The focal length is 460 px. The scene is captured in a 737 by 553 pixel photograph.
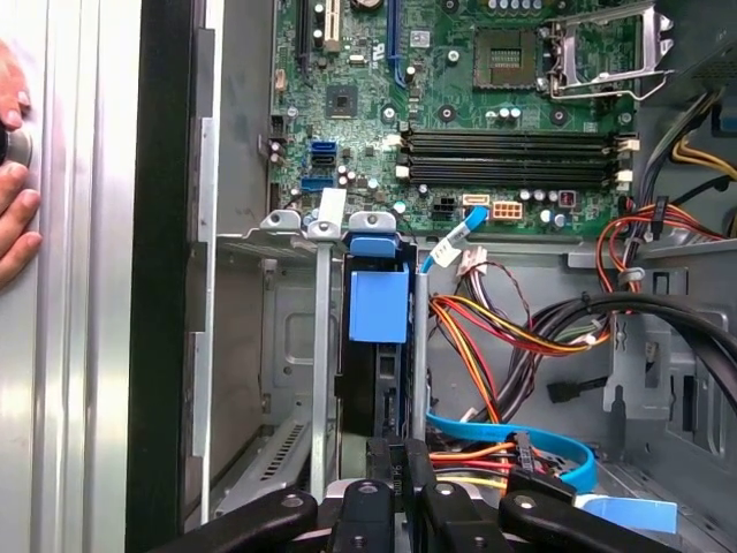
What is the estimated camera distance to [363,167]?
0.308 metres

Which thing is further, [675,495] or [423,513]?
[675,495]

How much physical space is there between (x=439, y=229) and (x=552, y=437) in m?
0.162

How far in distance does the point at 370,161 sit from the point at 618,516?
0.246m

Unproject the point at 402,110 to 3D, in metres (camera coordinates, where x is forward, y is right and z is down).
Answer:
(0.308, 0.023, -0.117)

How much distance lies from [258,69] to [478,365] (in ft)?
0.742

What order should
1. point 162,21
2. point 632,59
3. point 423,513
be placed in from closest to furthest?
point 423,513 → point 162,21 → point 632,59

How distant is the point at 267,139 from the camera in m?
0.306

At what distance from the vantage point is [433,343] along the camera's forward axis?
1.046 ft

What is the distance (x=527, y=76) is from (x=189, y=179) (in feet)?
0.806

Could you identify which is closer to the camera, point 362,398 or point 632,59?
point 362,398

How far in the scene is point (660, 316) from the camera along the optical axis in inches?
9.23

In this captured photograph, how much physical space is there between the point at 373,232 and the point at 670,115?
26.6 cm

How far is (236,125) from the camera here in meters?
0.254

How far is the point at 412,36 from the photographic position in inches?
12.11

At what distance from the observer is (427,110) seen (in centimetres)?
30.7

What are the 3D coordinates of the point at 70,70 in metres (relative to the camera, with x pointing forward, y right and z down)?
(0.338, -0.224, -0.159)

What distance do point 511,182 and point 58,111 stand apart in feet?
1.103

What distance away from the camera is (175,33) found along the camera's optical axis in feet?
0.510

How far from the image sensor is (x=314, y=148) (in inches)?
12.02

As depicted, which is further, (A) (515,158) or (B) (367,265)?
(A) (515,158)

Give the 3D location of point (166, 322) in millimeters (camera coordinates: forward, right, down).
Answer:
(155, -69, 14)

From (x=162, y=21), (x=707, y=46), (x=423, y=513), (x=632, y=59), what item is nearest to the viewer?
(x=423, y=513)
